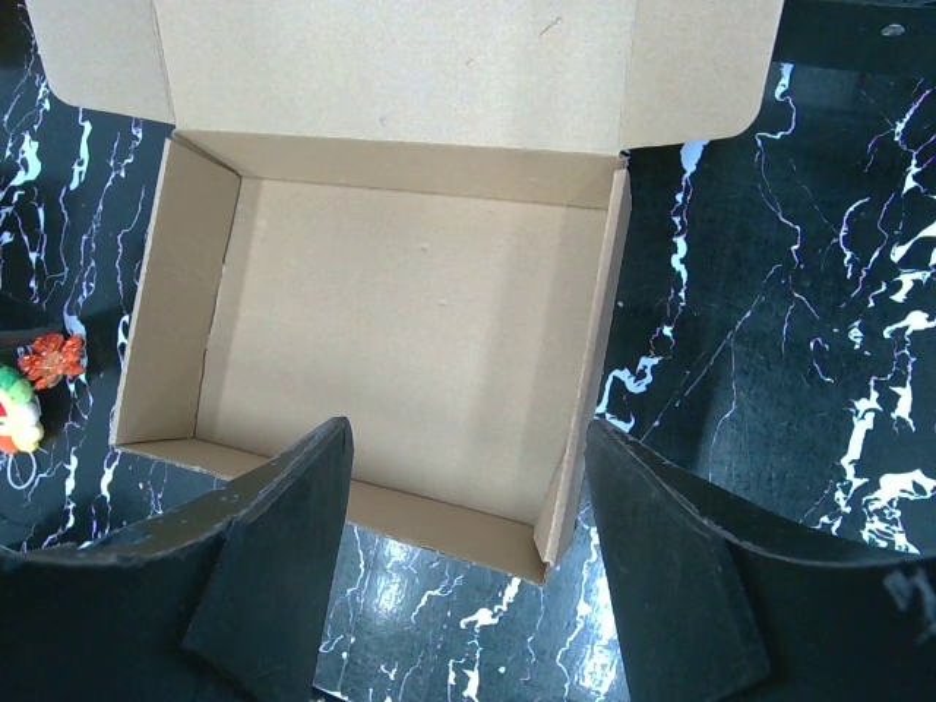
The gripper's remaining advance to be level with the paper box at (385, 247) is 194 millimetres.
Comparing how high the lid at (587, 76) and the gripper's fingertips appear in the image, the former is higher.
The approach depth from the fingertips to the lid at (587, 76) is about 170 millimetres.
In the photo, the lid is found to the right of the gripper.
